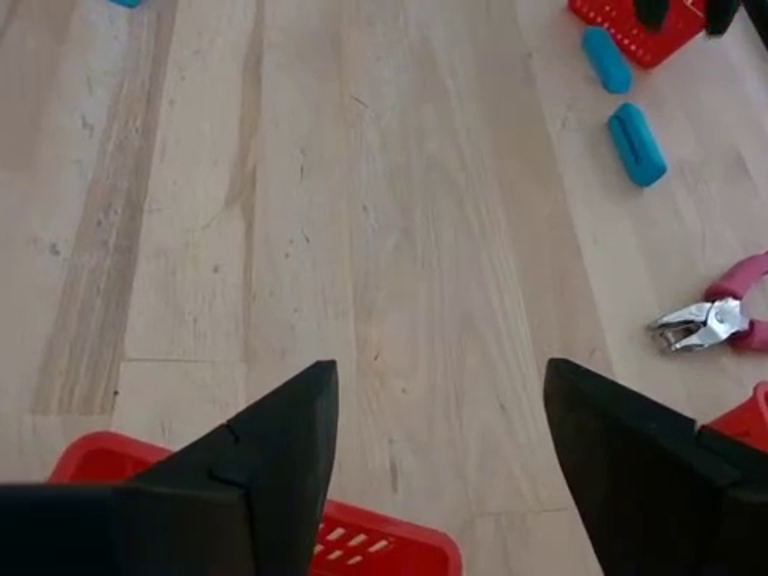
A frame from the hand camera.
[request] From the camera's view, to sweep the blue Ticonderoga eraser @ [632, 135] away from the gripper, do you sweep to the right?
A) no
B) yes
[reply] B)
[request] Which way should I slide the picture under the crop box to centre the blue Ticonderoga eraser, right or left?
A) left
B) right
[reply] A)
